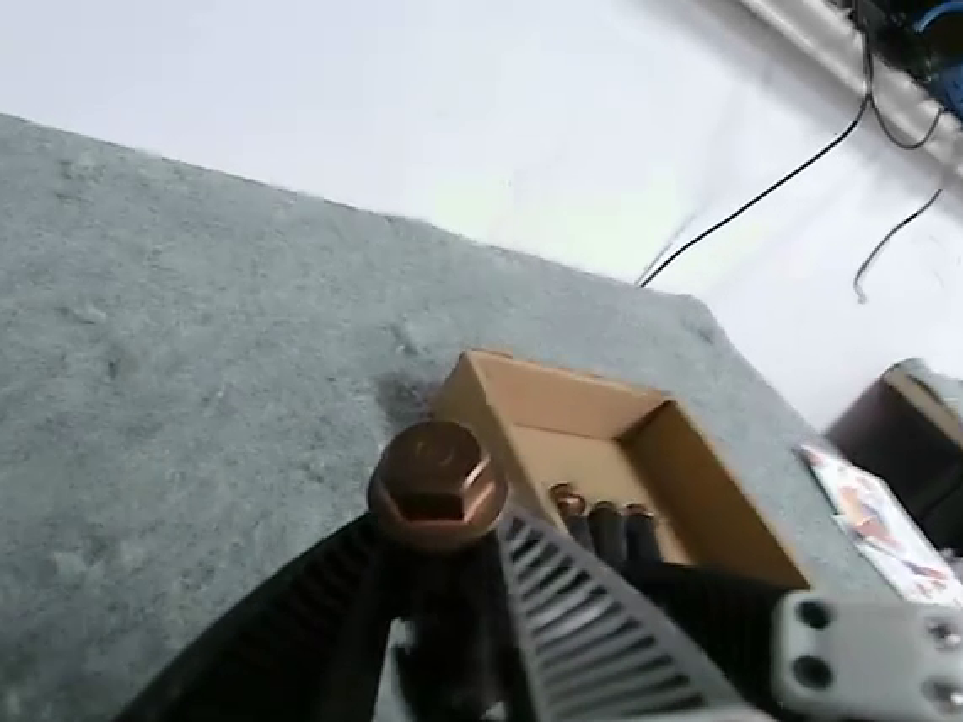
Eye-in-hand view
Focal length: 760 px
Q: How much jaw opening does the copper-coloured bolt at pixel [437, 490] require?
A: Around 20 millimeters.
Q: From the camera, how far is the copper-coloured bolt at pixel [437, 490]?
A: Around 110 millimeters.
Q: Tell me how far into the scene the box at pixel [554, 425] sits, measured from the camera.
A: Around 477 millimeters.
